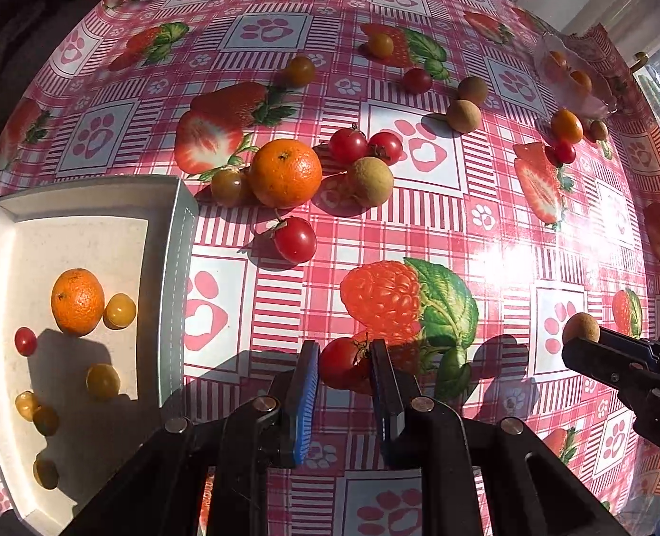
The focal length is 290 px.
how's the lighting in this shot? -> it's bright and sunny, with strong shadows and some glare on the tablecloth.
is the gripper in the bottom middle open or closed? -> partly closed, around a tomato
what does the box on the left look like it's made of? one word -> cardboard
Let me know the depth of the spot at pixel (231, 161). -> Around 17 centimeters
